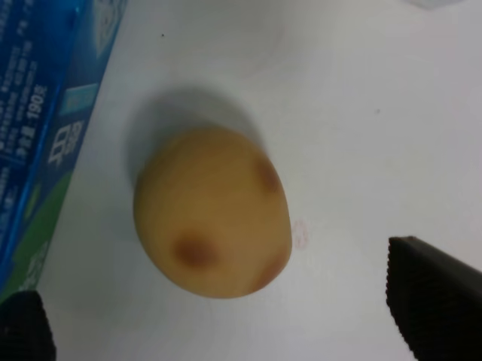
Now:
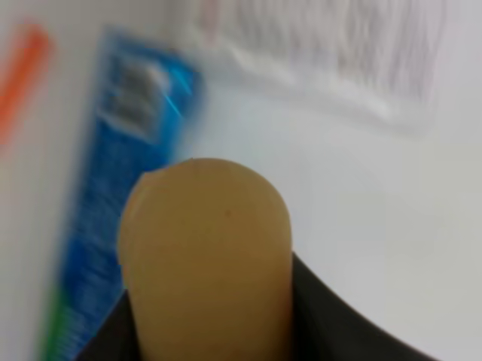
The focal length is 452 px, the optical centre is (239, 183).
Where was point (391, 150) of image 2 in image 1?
[403, 13]
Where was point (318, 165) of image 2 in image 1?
[302, 32]
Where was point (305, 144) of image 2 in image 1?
[286, 0]
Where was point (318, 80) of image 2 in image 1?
out of view
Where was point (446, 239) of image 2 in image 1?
[459, 138]
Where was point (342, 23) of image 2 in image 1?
out of view
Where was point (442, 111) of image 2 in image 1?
out of view
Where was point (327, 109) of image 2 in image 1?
out of view
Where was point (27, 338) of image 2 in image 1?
out of view
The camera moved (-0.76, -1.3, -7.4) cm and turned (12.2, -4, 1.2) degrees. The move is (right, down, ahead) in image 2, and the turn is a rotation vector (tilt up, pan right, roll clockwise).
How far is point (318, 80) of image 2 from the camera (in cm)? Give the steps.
Match in image 1: out of view, so can't triangulate
Depth ≈ 26.0 cm
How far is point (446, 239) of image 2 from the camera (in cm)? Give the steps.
Match in image 1: (459, 138)
Lens distortion: small
Without the rotation = (459, 138) rotated by (-12.2, 4, -1.2) degrees = (500, 230)
Parallax in x = 500 − 446 = 54 px
Pixels from centre = 500 − 239 = 261 px
Depth = (focal length × move right − pixels from centre × move ahead) / parallax = (452 × (-0.76) − 261 × (-7.4)) / 54 = (-343.52 − (-1931.4)) / 54 = 1587.88 / 54 = 29.4 cm
